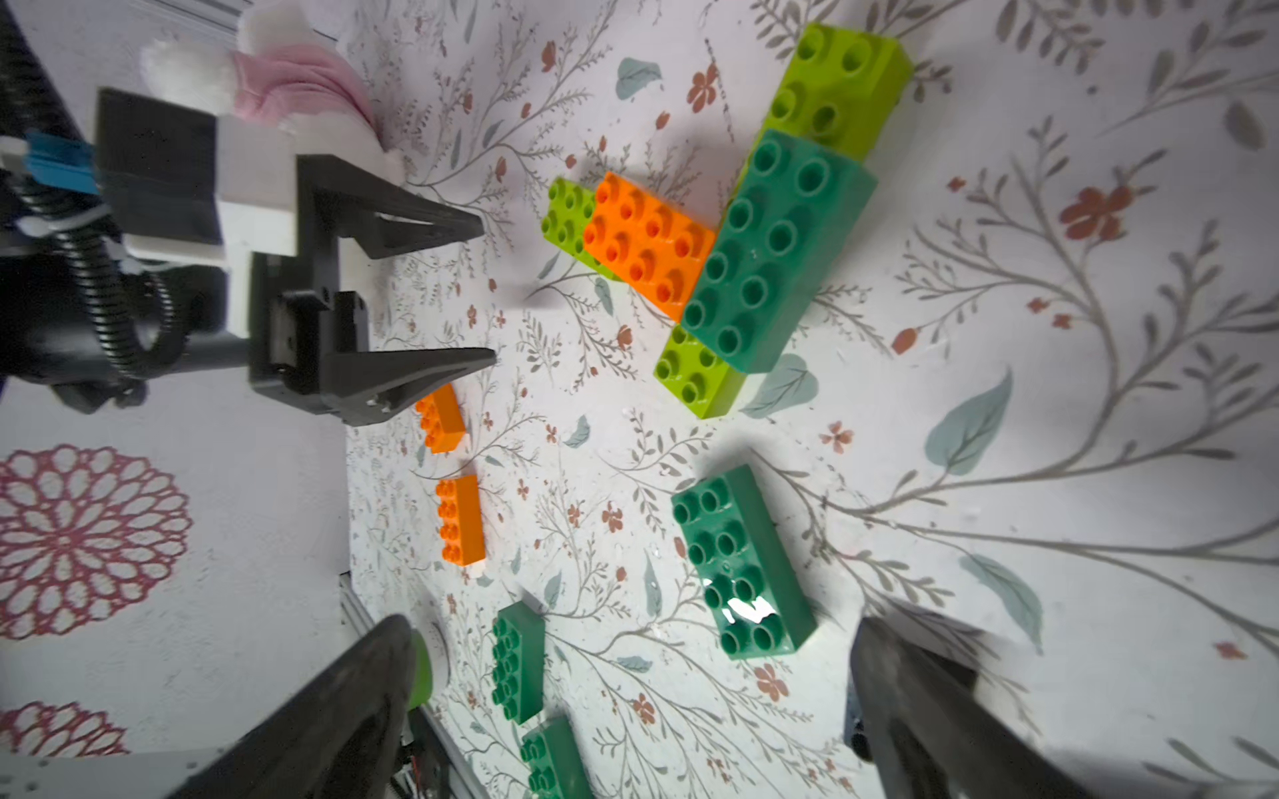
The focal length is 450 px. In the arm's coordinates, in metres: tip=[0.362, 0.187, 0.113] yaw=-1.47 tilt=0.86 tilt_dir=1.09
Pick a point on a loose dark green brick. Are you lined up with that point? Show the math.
Loose dark green brick: at (743, 560)
Where the gripper would land if lowered straight down: (825, 529)
Gap right in the picture ≈ -0.023 m
Gap up in the picture ≈ -0.013 m
Picture right, in the arm's axes = (cos(yaw), sin(yaw)) = (cos(-1.47), sin(-1.47)) = (0.101, -0.995)
Picture up, in the arm's axes = (-sin(yaw), cos(yaw)) = (0.995, 0.101)
Move = gap right * picture right + gap up * picture up = -0.023 * (0.101, -0.995) + (-0.013) * (0.995, 0.101) = (-0.015, 0.022) m
Goal = tip + move = (0.362, 0.187) + (-0.015, 0.022) = (0.347, 0.209) m
Distance to move = sqrt((-0.015)^2 + 0.022^2) = 0.027 m
Lined up (within 0.02 m)? 0.027 >= 0.02, so no
